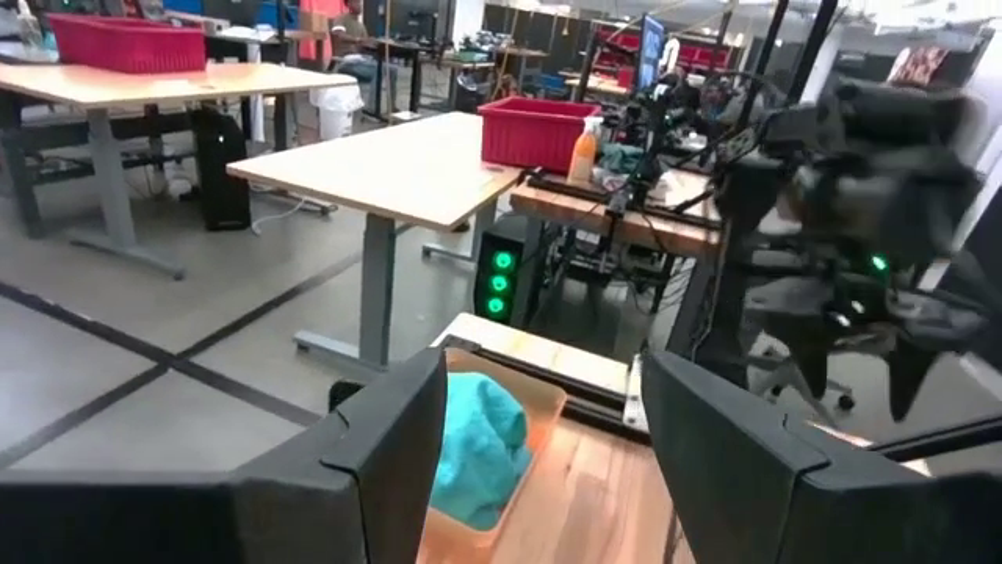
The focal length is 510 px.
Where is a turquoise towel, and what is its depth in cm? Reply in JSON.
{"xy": [486, 459], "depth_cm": 51.7}
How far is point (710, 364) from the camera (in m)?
0.64
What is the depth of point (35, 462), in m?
1.47
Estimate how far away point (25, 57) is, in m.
2.46
